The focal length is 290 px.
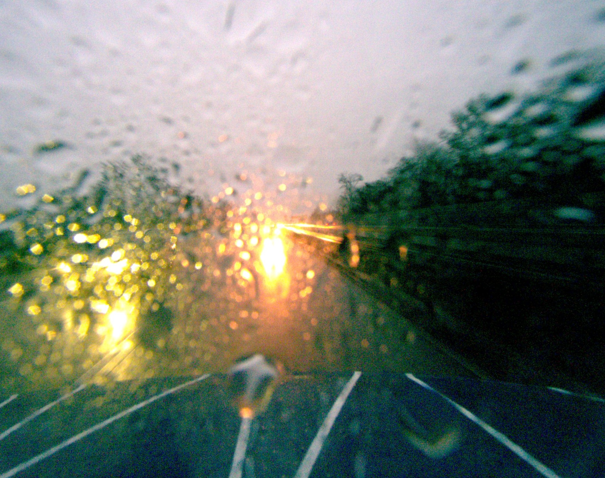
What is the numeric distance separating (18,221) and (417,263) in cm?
1891

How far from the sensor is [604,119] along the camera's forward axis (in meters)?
23.4

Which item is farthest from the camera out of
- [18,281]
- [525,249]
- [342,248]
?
[342,248]

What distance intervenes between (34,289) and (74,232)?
19488mm

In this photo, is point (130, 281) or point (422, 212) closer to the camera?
point (130, 281)

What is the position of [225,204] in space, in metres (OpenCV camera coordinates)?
(-20.91, -9.12, 75.91)

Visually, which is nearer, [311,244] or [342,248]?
[342,248]

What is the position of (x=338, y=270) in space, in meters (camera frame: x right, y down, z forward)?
(1.10, 1.01, 9.94)

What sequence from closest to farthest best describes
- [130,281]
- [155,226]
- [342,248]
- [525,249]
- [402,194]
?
[525,249] < [130,281] < [342,248] < [155,226] < [402,194]

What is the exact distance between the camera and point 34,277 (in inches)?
363

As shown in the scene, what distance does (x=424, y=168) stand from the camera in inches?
1549

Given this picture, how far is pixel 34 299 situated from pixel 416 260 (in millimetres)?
9087

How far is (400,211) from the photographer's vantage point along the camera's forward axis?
45.4m

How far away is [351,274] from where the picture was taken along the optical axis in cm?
905

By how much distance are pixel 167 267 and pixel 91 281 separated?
2.96 metres

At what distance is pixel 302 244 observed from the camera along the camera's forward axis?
20.1 m

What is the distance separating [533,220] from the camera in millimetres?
23769

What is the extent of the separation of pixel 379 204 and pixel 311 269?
55.7 metres

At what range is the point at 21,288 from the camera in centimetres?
755

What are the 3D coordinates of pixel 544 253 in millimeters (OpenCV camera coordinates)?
(2990, 165, 4200)

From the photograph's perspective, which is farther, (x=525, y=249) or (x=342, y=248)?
(x=342, y=248)

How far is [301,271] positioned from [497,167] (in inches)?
1066

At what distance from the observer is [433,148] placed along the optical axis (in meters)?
39.0
